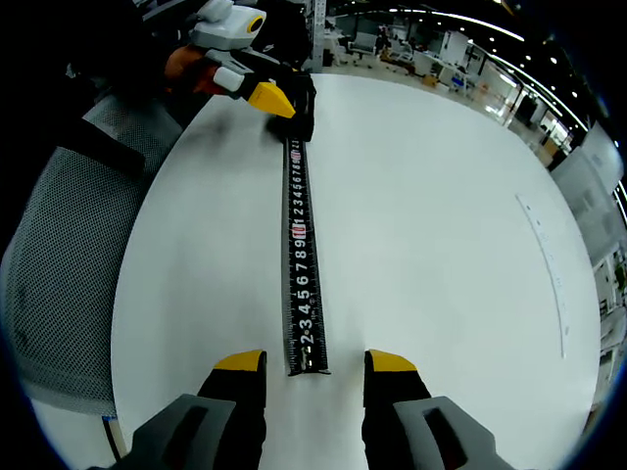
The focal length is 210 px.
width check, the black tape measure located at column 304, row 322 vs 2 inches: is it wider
Nope.
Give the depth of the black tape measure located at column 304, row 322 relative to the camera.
Approx. 5.2 inches.
